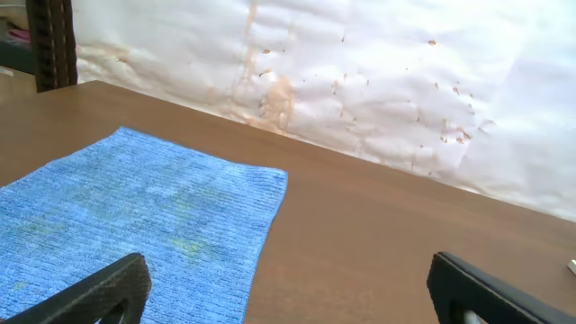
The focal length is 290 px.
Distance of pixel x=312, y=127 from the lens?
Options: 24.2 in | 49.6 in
24.2 in
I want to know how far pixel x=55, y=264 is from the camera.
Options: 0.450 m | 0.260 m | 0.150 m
0.260 m
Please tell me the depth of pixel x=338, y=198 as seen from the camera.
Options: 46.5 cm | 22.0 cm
46.5 cm
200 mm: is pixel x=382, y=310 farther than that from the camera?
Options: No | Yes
Yes
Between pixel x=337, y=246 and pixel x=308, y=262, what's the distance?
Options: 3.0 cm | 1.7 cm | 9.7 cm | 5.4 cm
5.4 cm
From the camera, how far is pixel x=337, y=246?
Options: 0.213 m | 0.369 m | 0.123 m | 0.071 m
0.369 m
